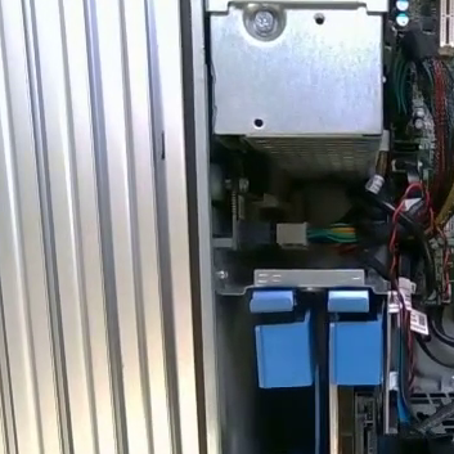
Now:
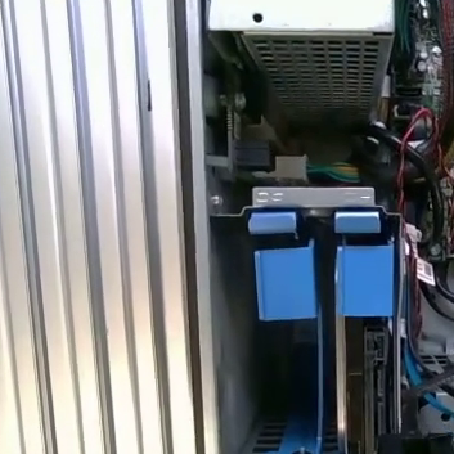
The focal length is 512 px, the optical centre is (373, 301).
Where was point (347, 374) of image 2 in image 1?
[339, 434]
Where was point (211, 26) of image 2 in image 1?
[216, 131]
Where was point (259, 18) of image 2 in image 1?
[260, 123]
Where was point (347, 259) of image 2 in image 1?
[339, 334]
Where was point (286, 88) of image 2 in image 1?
[287, 161]
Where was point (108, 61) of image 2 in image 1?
[125, 114]
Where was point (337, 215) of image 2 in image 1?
[330, 294]
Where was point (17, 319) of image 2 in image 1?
[39, 355]
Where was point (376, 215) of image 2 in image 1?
[365, 295]
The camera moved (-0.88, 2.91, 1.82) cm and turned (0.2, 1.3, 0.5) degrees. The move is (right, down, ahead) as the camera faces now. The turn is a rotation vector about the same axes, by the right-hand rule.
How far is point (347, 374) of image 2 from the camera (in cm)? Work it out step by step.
In image 1: (339, 434)
Lens distortion: small
Corrected for the turn = (339, 434) rotated by (-0.2, -1.3, -0.5) degrees = (328, 436)
Disparity in y = 436 - 374 = 62 px
Pixels from centre = 436 - 301 = 135 px
Depth = (focal length × move down - pixels from centre × move ahead) / disparity = (512 × 2.91 - 135 × 1.82) / 62 = (1489.92 - 245.7) / 62 = 1244.22 / 62 = 20.1 cm
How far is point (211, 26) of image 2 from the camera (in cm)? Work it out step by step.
In image 1: (216, 131)
Lens distortion: small
Corrected for the turn = (216, 131) rotated by (-0.2, -1.3, -0.5) degrees = (202, 133)
Disparity in y = 133 - 26 = 107 px
Pixels from centre = 133 - 301 = -168 px
Depth = (focal length × move down - pixels from centre × move ahead) / disparity = (512 × 2.91 - (-168) × 1.82) / 107 = (1489.92 - (-305.76)) / 107 = 1795.68 / 107 = 16.8 cm
